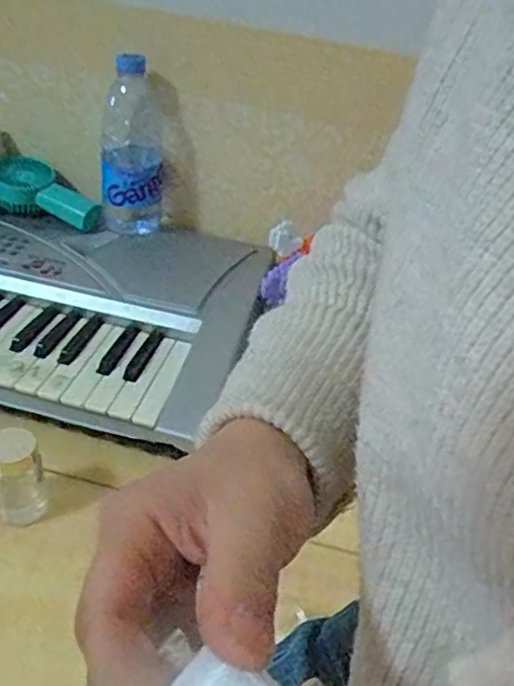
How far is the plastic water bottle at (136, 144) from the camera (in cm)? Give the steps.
Edges: (132, 53), (131, 233)
Physical size ≈ 20.9 cm
Size in pixels = √((132 - 131)² + (233 - 53)²) = 180 px
Focal length ≈ 650 px
Depth = focal length · physical size / size in pixels = 650 · 20.9 / 180 = 75.5 cm
